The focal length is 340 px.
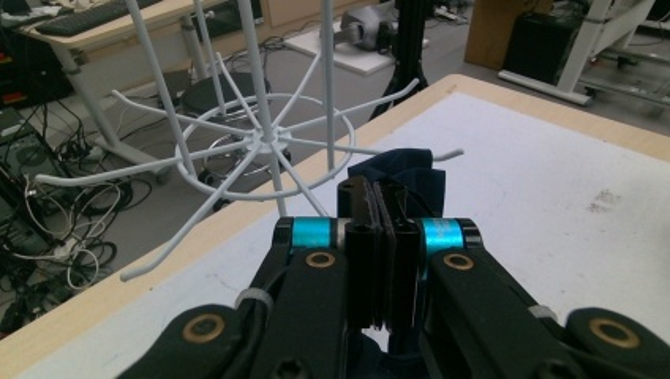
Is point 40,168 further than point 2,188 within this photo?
Yes

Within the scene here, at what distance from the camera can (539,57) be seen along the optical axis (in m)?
1.904

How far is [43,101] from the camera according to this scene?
2080 millimetres

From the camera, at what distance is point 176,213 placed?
139.9 centimetres

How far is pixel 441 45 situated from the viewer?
254.6cm

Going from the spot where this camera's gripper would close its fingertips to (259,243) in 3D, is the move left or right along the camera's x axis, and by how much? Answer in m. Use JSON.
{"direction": "left", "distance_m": 0.097}

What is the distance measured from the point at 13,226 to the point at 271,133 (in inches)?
58.02

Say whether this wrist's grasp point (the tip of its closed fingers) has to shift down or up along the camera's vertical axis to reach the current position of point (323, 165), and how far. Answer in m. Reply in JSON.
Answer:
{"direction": "up", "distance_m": 0.045}

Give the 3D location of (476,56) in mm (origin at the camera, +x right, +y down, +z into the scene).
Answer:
(914, -866, 2211)

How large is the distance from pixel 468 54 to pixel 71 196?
232.4 centimetres

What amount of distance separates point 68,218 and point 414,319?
1.677m

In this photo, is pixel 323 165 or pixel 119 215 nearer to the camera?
pixel 323 165

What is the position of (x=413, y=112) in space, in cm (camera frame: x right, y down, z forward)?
(14.3, -14.1, 62.9)

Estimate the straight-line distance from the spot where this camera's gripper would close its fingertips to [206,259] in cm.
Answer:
32.3

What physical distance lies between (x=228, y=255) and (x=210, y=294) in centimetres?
5.1

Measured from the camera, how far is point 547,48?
1.848 metres

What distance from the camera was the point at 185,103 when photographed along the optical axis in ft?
3.762

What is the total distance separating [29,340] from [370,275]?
0.432 m

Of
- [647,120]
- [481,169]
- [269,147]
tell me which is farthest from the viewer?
[647,120]

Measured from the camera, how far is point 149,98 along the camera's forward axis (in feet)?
6.988

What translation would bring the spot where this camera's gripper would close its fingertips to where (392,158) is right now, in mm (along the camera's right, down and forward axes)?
(16, -21, 39)

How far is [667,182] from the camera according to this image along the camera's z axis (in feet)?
1.460

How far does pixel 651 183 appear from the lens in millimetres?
443

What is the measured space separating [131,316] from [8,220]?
1228 millimetres

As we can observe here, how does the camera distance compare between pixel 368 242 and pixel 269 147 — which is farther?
pixel 269 147

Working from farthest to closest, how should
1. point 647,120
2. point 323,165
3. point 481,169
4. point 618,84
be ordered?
point 618,84 → point 647,120 → point 323,165 → point 481,169

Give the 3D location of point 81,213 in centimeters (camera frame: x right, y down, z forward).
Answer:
(-103.1, 9.9, 138.1)
